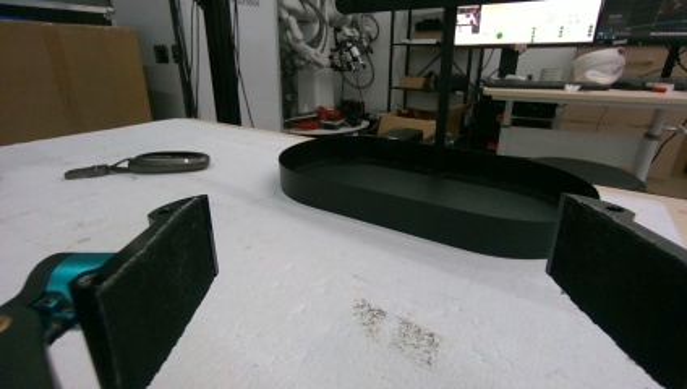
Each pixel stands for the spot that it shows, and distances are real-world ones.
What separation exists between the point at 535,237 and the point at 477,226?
37 millimetres

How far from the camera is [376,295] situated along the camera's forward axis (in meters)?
0.206

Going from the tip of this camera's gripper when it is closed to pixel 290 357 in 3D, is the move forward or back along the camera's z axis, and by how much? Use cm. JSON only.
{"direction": "forward", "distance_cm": 5.2}

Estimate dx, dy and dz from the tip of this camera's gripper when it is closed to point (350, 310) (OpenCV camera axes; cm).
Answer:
(-0.5, 5.8, 8.2)

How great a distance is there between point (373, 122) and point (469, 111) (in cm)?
91.8

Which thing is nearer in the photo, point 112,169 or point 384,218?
point 384,218

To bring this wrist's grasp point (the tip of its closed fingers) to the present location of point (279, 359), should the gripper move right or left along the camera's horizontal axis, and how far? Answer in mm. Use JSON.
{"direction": "left", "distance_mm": 39}

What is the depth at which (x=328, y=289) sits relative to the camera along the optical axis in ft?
0.693

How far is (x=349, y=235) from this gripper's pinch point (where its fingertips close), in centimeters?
16.3

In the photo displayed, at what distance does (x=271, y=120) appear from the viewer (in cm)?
266.2

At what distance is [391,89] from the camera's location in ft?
11.000

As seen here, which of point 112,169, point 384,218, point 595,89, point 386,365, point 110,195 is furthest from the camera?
point 595,89

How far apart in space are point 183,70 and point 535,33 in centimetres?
166.3

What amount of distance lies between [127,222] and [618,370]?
337 mm

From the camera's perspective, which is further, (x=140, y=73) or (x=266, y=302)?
(x=140, y=73)

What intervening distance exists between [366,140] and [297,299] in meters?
0.270

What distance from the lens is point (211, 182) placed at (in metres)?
0.382

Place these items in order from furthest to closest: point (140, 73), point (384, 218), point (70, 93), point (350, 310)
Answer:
point (140, 73) > point (70, 93) > point (384, 218) > point (350, 310)

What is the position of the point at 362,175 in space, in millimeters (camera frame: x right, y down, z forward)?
(21, -20, 399)

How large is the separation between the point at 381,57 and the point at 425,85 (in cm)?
64.1

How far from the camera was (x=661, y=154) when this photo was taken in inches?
79.23

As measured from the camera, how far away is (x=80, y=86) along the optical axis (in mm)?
1698

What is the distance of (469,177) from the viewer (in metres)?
0.383

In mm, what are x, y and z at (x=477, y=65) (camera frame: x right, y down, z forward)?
(1128, -1080, 2954)

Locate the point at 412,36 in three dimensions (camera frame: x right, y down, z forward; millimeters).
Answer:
(618, -1407, 3137)

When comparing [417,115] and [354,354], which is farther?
[417,115]

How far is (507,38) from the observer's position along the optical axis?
153.3 centimetres
